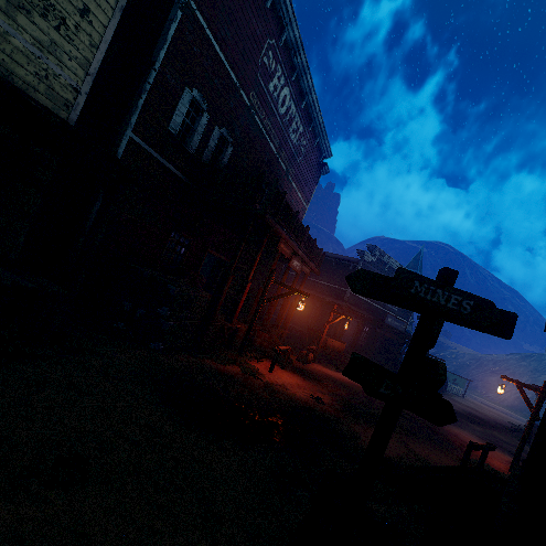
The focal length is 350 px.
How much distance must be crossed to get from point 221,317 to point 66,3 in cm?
954

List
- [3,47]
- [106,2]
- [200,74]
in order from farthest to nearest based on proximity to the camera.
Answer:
[200,74] → [106,2] → [3,47]

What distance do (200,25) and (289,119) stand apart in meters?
7.70

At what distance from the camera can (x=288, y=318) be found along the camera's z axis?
20.0 meters

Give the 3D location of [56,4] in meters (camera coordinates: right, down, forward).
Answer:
(-4.12, -5.10, 7.01)

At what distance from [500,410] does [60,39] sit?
57.2 metres

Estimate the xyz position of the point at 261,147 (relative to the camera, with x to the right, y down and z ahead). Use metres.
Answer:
(-0.49, -5.60, 16.11)

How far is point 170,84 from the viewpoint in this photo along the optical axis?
1025 cm

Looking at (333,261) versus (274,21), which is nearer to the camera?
(274,21)

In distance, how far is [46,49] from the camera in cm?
707

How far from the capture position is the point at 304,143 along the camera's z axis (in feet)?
66.9

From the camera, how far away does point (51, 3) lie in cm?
691

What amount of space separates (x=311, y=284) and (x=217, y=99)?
18693 millimetres

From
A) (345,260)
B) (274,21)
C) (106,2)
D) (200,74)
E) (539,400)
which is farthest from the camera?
(345,260)

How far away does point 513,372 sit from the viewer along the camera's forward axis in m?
75.6

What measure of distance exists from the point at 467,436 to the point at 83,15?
19641 mm

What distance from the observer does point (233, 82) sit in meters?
12.7

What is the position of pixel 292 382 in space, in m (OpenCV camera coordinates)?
(0.70, 3.82, 12.11)

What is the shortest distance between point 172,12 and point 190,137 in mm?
3212

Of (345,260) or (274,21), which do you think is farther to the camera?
(345,260)

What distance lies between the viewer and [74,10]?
7.31 metres

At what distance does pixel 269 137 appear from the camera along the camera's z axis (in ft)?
54.0

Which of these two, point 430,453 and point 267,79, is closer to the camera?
point 430,453
